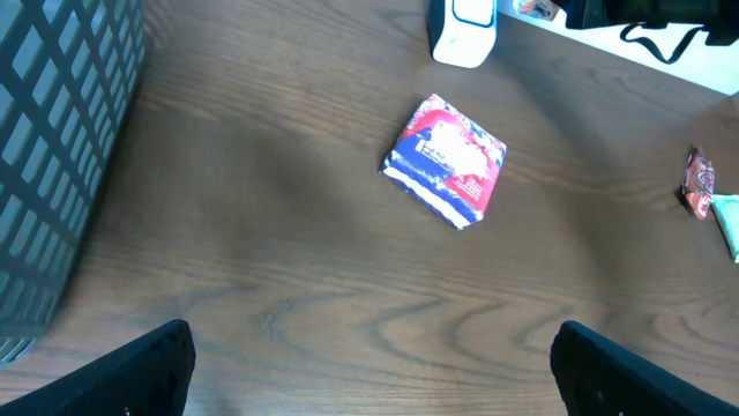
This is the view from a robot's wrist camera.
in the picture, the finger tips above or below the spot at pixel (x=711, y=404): above
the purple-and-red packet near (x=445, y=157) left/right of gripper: right
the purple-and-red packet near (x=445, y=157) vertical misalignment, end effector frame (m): down: 0.076
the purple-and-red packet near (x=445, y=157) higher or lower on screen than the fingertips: higher
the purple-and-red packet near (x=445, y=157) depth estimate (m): 0.464
